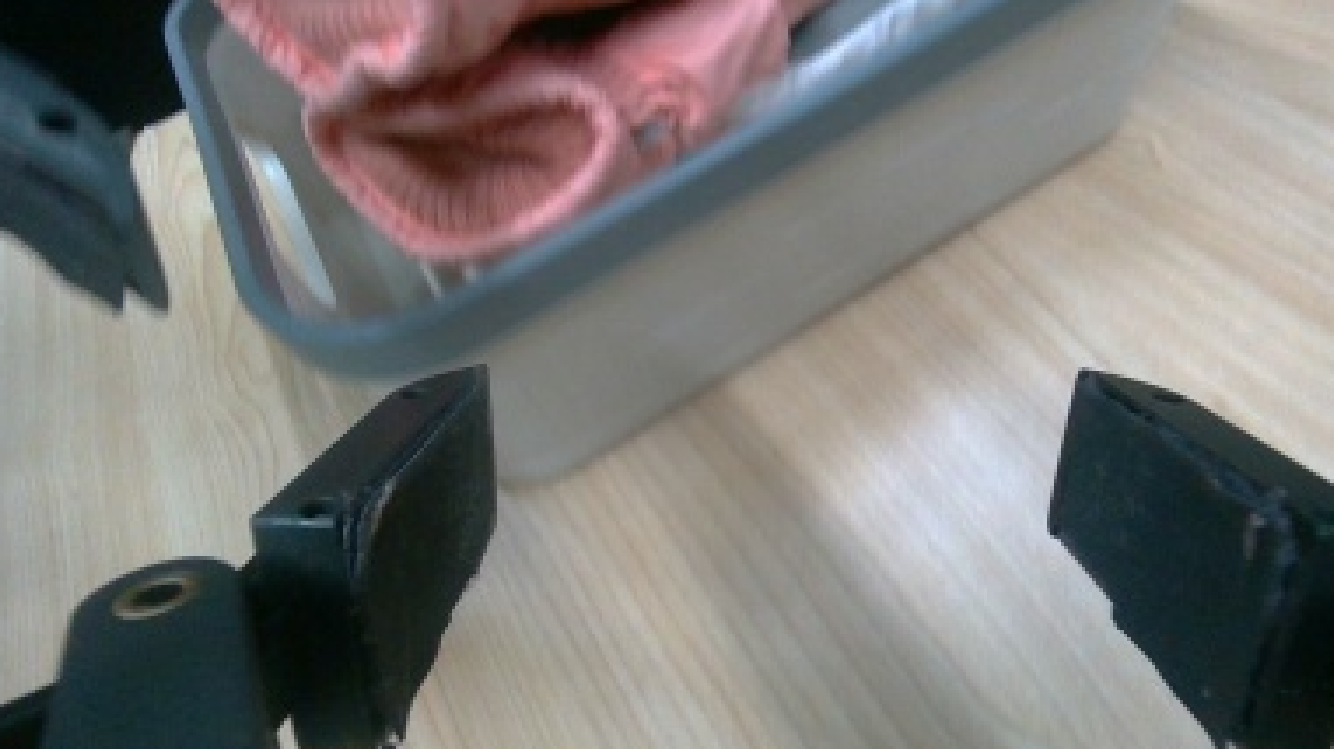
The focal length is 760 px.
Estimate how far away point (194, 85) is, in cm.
20.5
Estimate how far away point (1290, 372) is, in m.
0.197
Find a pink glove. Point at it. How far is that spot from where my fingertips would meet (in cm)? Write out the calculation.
Where the fingertips would meet: at (759, 425), depth ≈ 11.2 cm
Pink glove: at (470, 159), depth ≈ 18.1 cm
Forward = object depth - fingertip depth = 18.1 - 11.2 = 6.9 cm
Right of the fingertips ≈ -6.3 cm
Down from the fingertips ≈ -5.9 cm
Straight-line distance = sqrt(forward^2 + right^2 + down^2) = sqrt(6.9^2 + (-6.3)^2 + (-5.9)^2) = 11.1 cm
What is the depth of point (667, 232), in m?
0.158
